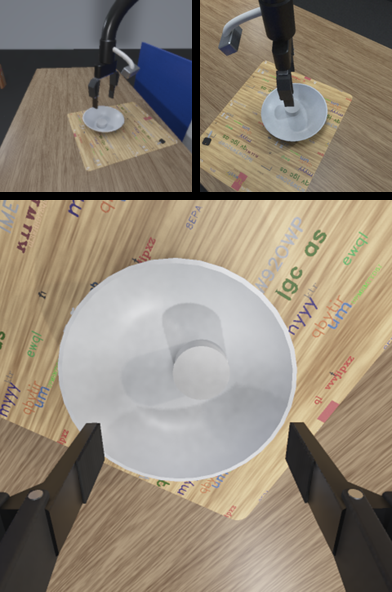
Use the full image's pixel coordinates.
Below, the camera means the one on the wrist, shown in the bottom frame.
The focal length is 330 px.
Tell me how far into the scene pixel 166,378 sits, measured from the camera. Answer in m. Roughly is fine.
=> Around 0.28 m.
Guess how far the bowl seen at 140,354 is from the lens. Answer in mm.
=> Around 269 mm.
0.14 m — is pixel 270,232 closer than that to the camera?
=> No.
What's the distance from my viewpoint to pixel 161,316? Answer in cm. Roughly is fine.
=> Around 26 cm.
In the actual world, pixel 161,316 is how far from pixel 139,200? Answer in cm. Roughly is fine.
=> Around 8 cm.
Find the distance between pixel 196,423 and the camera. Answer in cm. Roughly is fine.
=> Around 29 cm.
